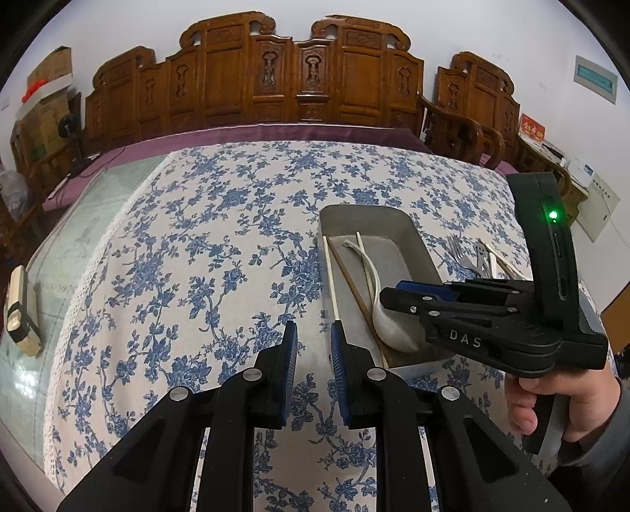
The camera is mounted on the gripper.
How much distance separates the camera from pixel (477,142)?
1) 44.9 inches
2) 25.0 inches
2)

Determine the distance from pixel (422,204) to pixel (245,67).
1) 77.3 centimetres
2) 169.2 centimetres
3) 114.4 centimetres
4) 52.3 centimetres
3)

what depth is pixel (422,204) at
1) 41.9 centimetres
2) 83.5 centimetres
1)

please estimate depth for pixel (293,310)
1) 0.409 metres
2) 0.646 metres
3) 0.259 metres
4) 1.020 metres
3)

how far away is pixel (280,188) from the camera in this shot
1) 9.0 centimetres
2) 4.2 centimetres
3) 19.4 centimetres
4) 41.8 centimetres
4)

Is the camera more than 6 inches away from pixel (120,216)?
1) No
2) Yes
2)

